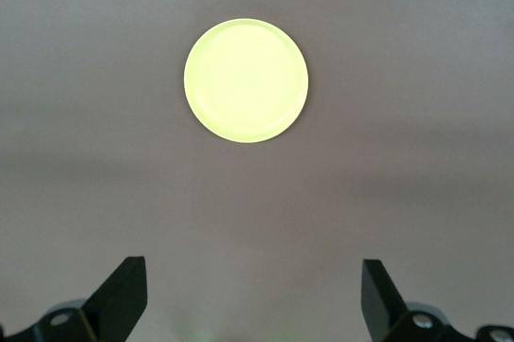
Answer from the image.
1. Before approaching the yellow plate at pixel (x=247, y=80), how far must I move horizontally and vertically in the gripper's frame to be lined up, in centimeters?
left: 3.9 centimeters; up: 9.7 centimeters
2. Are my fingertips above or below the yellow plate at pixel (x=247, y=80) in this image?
below
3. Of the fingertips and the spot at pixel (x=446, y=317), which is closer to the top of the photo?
the fingertips
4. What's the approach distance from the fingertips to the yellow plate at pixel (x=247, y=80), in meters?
0.409 meters
